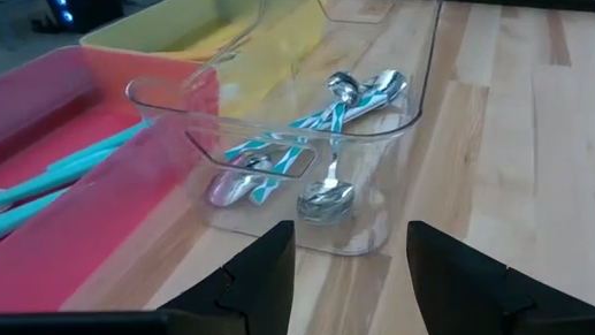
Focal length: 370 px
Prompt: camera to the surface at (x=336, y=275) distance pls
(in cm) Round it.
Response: Roughly 23 cm.

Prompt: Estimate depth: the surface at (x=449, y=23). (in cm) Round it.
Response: Roughly 54 cm.

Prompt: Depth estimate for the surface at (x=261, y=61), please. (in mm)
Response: Maybe 384 mm.

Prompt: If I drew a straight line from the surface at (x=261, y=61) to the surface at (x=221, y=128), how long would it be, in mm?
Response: Looks like 203 mm.

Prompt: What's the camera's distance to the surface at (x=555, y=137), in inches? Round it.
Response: 13 in from the camera.

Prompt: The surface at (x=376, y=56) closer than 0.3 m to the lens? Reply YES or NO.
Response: NO.

